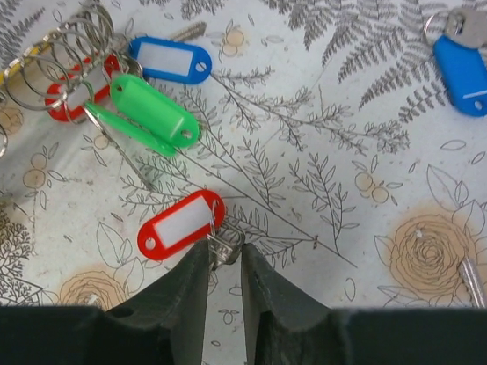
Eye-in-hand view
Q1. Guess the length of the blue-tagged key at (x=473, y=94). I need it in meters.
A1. ~0.04 meters

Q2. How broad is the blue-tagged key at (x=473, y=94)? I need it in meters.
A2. ~0.02 meters

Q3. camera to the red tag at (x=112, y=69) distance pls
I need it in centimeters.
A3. ~18 centimeters

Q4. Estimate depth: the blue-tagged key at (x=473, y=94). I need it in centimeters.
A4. ~17 centimeters

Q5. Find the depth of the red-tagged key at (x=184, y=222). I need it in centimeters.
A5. ~17 centimeters

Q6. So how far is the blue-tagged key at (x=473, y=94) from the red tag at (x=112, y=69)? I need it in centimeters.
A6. ~19 centimeters

